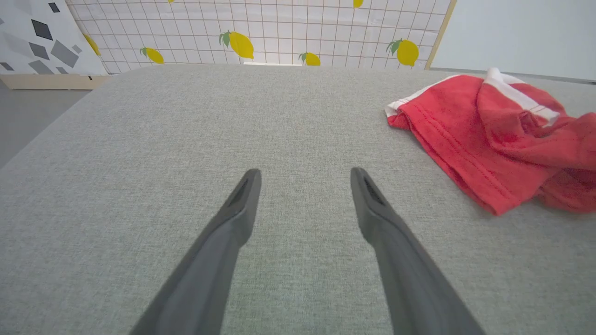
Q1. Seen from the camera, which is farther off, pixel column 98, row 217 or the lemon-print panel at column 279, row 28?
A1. lemon-print panel at column 279, row 28

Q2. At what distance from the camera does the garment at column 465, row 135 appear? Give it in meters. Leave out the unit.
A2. 0.183

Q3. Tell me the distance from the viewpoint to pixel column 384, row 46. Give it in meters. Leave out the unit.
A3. 0.791

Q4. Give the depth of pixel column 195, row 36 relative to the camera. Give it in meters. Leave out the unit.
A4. 0.798

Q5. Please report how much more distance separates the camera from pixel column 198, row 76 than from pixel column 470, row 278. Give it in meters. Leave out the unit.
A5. 0.187

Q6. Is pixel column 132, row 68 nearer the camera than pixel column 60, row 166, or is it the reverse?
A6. pixel column 60, row 166

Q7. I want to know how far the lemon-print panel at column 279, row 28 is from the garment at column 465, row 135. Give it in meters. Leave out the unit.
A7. 0.748

